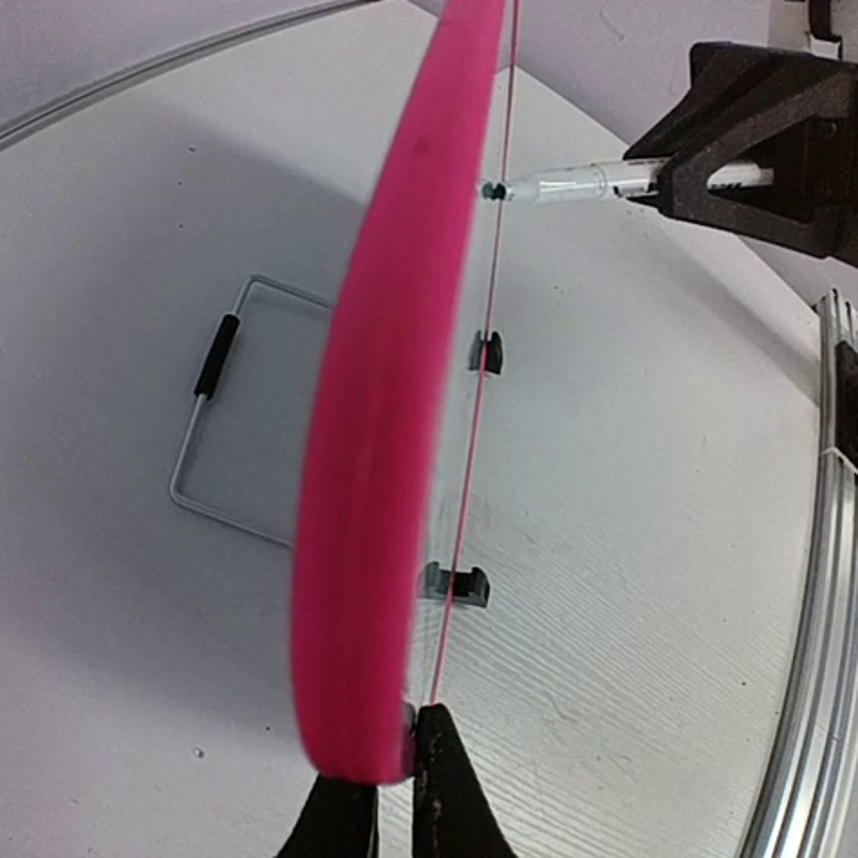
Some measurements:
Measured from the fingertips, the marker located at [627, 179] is 14cm away.
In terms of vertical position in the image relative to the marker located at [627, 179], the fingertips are further down.
